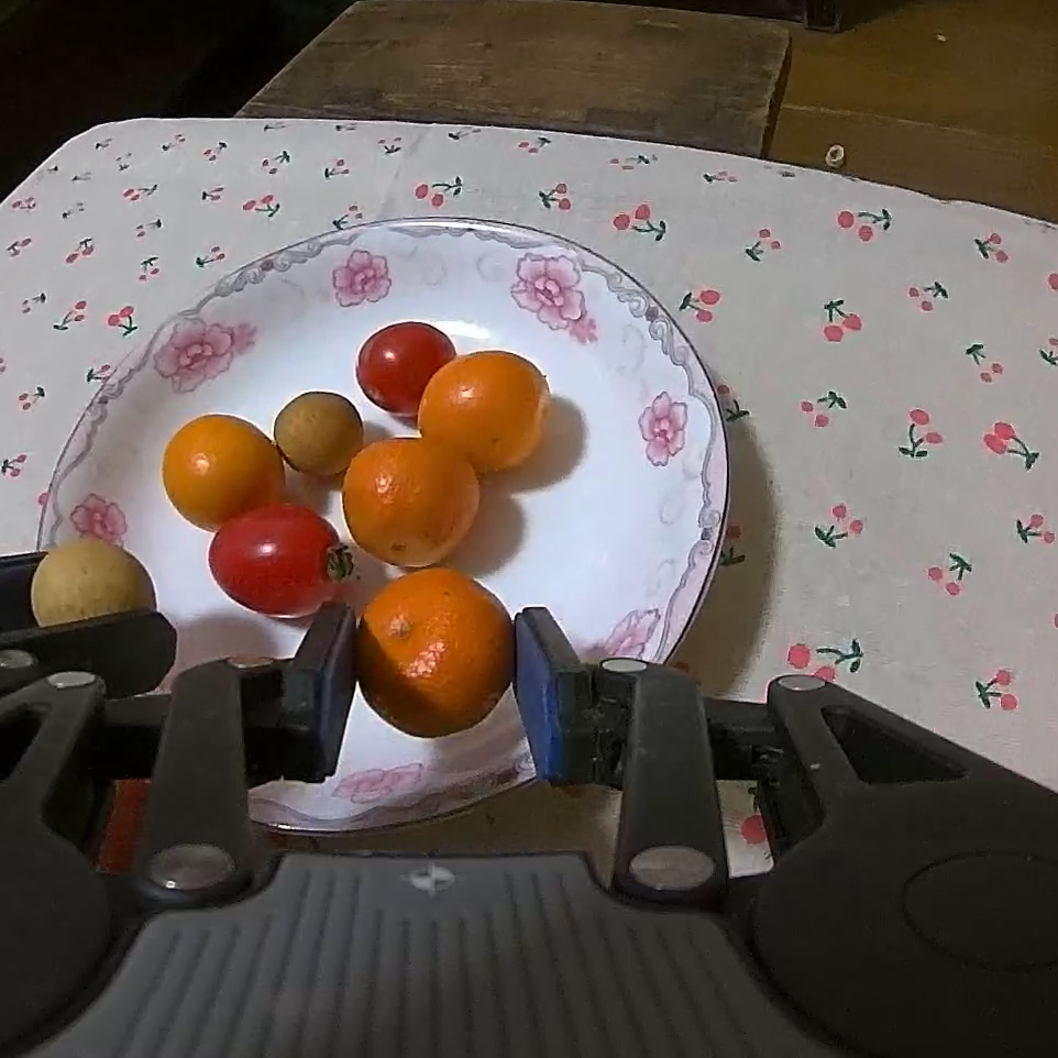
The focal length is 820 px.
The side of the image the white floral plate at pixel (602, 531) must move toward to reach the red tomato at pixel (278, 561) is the left.
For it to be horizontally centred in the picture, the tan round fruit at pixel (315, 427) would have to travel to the right.
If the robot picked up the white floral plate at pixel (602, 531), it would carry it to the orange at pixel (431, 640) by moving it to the left in the frame.
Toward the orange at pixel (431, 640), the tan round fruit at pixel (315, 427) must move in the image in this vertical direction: down.
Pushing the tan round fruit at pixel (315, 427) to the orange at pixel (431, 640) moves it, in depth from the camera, closer
